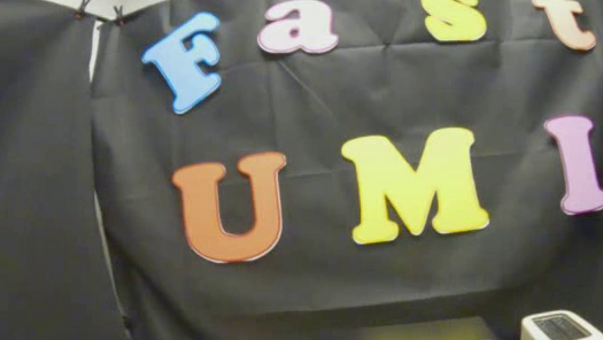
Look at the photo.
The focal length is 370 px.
Depth comparison between the surface at column 186, row 59 and the surface at column 574, row 276: which is farther? Reply in plain English.
Measured from the camera, the farther of the surface at column 186, row 59 and the surface at column 574, row 276 is the surface at column 186, row 59.

How far into the scene is the surface at column 507, row 16, counting from the camera? No need to be exact. Reply in plain English.
In camera coordinates, the surface at column 507, row 16 has a depth of 0.92 meters.

Please tell me the depth of the surface at column 511, row 63 as seen from the camera. No need to be exact. Reply in plain English.
The camera is separated from the surface at column 511, row 63 by 0.89 meters.

